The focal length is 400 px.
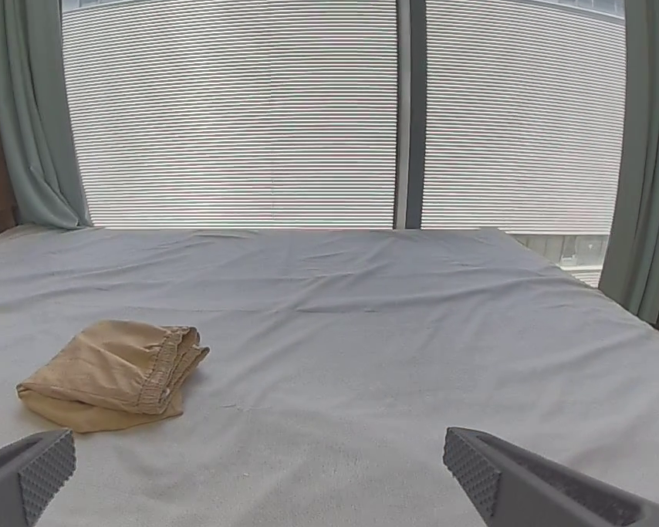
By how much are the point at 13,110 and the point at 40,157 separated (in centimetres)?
21.5

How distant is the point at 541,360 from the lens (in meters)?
0.665

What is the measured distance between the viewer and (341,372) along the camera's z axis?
0.629 meters

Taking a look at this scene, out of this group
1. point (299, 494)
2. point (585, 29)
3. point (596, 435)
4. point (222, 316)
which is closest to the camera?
point (299, 494)

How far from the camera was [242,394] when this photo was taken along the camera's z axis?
1.819 ft

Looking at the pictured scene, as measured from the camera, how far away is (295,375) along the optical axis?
2.013 ft

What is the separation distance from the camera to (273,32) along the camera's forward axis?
4.428 feet

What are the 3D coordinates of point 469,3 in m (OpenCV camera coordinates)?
(0.558, -0.949, 1.308)

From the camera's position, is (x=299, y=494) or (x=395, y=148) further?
(x=395, y=148)

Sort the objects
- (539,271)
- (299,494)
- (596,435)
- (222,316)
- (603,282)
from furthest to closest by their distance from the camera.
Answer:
(603,282) > (539,271) > (222,316) > (596,435) > (299,494)

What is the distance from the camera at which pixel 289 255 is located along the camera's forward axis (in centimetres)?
117.6

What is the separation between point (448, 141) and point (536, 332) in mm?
910

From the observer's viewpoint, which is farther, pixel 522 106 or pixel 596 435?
pixel 522 106

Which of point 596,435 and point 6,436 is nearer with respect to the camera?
point 6,436

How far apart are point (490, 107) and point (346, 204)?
67.0 centimetres

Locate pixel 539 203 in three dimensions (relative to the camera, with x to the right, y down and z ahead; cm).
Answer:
(84.6, -22.7, 153.6)

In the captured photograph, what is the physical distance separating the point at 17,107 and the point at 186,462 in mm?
1464

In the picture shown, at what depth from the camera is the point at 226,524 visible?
353mm

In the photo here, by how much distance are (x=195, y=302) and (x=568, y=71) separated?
5.235 feet

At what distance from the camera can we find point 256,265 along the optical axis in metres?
1.081

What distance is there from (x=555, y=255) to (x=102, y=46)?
2006 millimetres

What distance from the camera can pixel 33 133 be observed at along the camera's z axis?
119.0cm

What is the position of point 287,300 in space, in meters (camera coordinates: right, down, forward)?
(-0.090, 0.081, 0.870)
